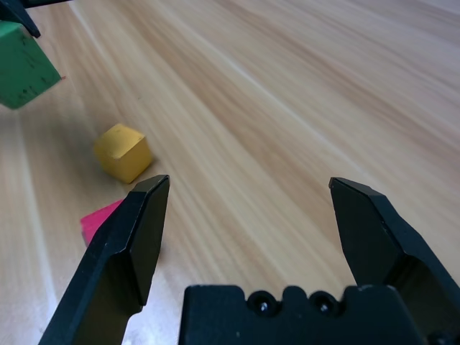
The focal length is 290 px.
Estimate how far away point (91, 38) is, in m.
0.504
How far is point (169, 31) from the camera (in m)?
0.518
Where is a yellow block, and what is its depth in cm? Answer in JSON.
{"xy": [122, 151], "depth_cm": 27.1}
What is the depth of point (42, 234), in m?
0.255
